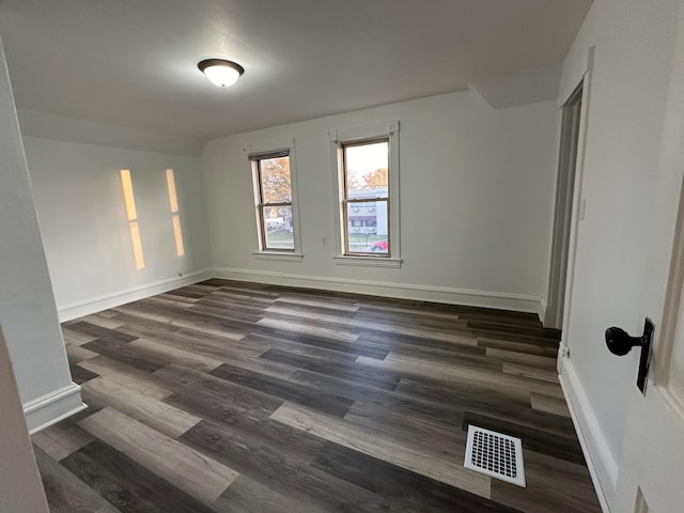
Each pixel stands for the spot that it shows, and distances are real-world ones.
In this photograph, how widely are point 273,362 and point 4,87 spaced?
2.42 meters

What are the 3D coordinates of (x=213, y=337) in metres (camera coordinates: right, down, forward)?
(-1.34, 0.84, 3.09)

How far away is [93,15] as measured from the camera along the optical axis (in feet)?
5.99

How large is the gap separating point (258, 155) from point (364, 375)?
12.8 feet

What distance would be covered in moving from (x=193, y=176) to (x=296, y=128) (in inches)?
87.6

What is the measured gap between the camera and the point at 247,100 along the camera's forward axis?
3.38 m

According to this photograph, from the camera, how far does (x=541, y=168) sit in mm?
3104

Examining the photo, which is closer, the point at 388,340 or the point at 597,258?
the point at 597,258

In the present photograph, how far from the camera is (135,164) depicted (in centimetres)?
439

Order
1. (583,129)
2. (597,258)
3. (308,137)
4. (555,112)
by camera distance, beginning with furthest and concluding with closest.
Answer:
1. (308,137)
2. (555,112)
3. (583,129)
4. (597,258)

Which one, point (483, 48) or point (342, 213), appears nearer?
point (483, 48)

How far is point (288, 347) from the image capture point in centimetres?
280

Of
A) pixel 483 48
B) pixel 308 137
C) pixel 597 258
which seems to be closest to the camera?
pixel 597 258

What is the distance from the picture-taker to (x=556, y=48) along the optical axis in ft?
7.82

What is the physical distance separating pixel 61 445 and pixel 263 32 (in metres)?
2.91

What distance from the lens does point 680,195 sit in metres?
0.52

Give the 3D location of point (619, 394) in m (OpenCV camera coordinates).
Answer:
(1.18, 0.59, 1.25)

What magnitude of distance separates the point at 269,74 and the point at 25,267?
234 cm

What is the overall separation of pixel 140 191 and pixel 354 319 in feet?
12.4

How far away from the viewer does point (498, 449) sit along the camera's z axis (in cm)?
158

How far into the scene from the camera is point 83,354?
283cm

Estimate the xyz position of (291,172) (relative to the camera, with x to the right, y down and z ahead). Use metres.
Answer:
(-0.77, -1.28, 4.52)

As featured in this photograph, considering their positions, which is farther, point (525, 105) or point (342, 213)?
point (342, 213)
